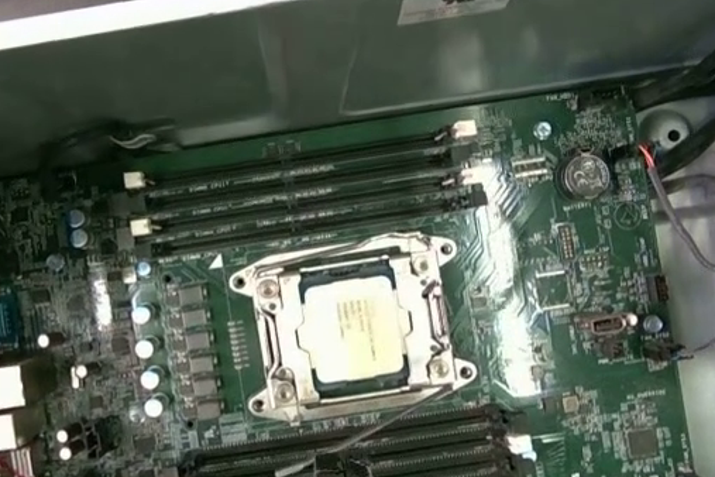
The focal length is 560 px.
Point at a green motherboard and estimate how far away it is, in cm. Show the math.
Position in the image: (176, 277)
Edge pixels: (45, 413), (668, 330)
Size in the image = √((668 - 45)² + (413 - 330)²) = 629 px
Actual size ≈ 28.4 cm
Depth = focal length · actual size / size in the image = 560 · 28.4 / 629 = 25.3 cm
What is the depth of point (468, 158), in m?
0.242
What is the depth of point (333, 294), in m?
0.245
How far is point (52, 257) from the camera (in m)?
0.252
